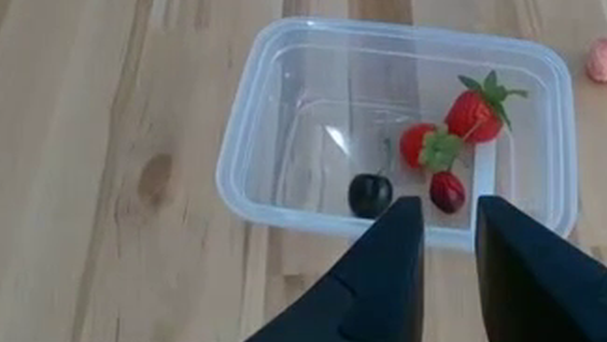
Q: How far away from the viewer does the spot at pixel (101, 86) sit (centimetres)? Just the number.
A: 38.8
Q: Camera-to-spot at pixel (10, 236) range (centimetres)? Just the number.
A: 34.8
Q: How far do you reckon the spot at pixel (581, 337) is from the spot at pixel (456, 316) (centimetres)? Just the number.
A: 25.7
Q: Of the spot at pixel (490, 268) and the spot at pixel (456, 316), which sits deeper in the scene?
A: spot at pixel (456, 316)
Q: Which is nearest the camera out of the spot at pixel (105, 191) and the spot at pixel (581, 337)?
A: spot at pixel (581, 337)
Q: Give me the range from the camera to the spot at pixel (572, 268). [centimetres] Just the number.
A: 7.2
